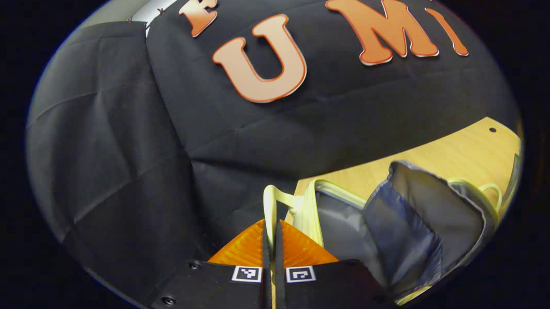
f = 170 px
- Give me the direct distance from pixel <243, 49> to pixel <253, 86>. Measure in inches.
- 5.7 in
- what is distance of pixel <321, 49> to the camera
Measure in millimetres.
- 363 mm
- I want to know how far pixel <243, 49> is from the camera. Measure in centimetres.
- 39.8 cm
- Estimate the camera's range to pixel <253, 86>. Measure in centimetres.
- 45.2 cm
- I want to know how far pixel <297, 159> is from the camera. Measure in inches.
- 22.8 in
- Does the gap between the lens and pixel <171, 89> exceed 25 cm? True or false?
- true
